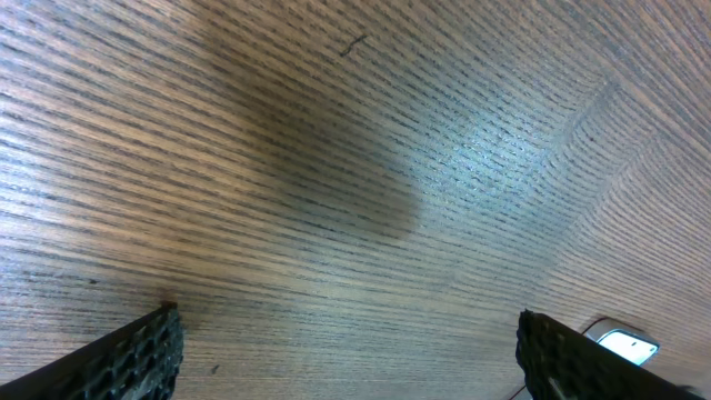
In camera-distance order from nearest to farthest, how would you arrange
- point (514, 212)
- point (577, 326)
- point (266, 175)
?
point (266, 175), point (514, 212), point (577, 326)

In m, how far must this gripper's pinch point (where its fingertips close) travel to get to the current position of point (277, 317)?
0.03

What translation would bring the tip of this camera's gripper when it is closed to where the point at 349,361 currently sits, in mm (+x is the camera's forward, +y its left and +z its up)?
(39, 2, -26)

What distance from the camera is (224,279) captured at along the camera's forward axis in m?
0.10

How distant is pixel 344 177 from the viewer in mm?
92

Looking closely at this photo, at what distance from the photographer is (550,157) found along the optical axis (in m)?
0.11

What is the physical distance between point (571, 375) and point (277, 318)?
0.257 ft

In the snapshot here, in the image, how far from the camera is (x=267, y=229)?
92 millimetres

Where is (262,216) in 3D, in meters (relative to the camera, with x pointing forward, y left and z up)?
(0.090, 0.023, -0.004)

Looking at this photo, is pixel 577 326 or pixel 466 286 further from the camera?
pixel 577 326

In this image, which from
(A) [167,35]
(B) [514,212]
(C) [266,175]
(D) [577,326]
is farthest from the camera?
(D) [577,326]

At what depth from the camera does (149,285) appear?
0.09m

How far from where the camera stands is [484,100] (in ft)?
0.31

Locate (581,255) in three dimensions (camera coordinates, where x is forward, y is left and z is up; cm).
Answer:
(14.8, -9.3, -2.2)

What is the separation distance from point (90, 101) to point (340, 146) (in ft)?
0.17

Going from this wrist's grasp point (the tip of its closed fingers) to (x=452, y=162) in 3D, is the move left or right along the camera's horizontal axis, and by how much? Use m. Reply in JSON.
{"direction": "right", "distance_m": 0.028}

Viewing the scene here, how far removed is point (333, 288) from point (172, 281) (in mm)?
45

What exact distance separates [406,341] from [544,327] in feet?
0.21

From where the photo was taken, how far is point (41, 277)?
0.08 m

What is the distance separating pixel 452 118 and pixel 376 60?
0.088 ft

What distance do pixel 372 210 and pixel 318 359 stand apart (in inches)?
2.47

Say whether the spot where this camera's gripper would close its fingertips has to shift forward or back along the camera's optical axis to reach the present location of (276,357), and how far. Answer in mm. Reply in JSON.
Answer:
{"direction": "forward", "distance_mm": 24}

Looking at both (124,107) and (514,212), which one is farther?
(514,212)

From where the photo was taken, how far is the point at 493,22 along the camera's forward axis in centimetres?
8.3

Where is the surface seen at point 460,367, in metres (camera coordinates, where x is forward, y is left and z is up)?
(0.165, -0.048, -0.076)

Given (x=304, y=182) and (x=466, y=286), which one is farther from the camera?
(x=466, y=286)

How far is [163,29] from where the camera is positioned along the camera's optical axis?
0.06 meters
